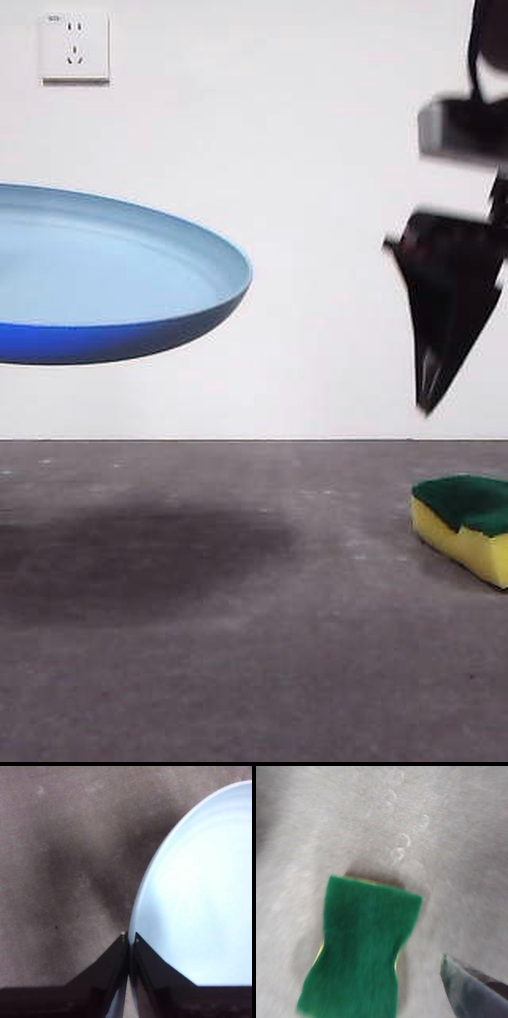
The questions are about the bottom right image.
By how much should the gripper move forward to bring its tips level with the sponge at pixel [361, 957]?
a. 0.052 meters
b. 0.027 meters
a.
